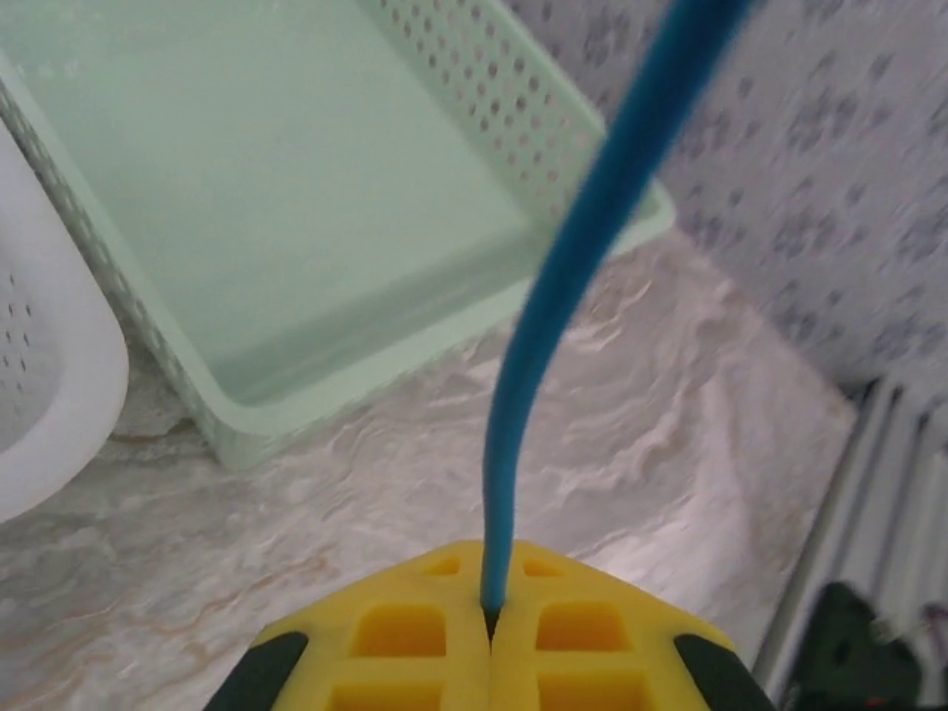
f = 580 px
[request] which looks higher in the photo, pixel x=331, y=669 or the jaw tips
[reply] the jaw tips
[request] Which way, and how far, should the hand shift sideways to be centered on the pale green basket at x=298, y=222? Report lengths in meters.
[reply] 0.101 m left
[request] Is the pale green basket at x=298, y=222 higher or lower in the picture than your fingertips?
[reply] higher
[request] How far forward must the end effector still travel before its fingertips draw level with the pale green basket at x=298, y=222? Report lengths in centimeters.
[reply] 23.7 cm
